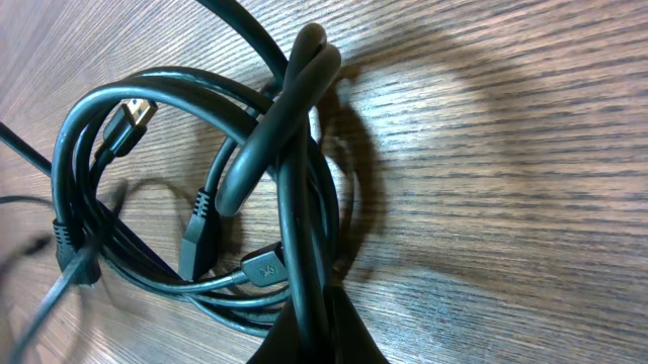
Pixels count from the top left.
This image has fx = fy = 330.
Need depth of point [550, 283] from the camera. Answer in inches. approx. 3.3 inches
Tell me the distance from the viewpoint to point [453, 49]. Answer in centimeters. approx. 8.7 centimeters
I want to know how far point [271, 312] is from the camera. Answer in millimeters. approx. 139 millimeters
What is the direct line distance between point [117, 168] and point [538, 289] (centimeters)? approx. 24.0 centimeters
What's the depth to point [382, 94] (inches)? approx. 4.0 inches
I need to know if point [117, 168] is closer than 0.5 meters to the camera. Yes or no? yes
